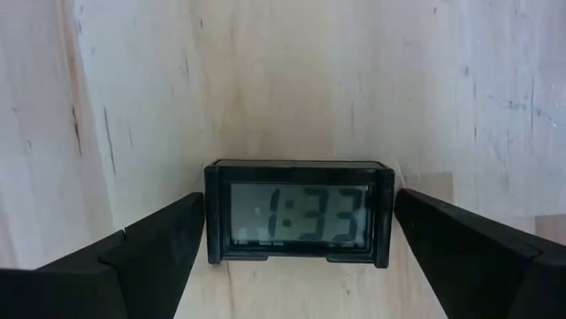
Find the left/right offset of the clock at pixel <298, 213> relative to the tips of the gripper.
Left by 0.5cm.

